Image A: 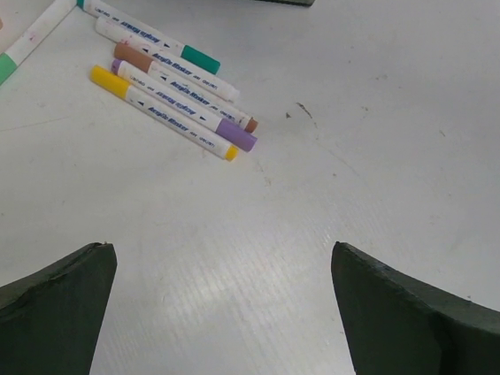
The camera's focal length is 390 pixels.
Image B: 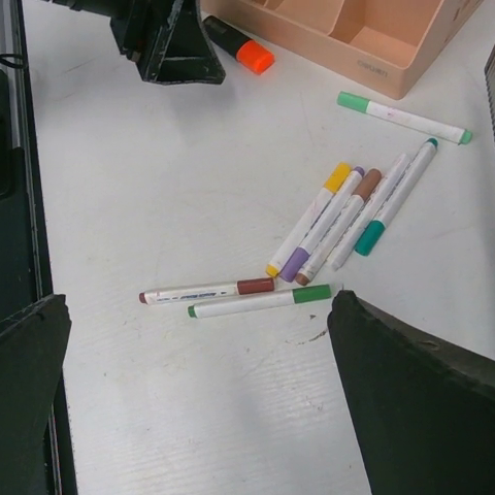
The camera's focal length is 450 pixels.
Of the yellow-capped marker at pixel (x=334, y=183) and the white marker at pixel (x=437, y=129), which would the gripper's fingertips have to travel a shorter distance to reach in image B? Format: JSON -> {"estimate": "yellow-capped marker"}
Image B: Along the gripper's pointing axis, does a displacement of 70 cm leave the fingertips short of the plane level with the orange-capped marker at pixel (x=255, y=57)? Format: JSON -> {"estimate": false}
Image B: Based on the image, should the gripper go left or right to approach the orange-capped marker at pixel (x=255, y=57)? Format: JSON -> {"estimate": "right"}
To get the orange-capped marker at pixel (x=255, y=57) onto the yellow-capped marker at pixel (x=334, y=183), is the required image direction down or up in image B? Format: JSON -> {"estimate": "down"}
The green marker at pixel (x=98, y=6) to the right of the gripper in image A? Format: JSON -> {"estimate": false}
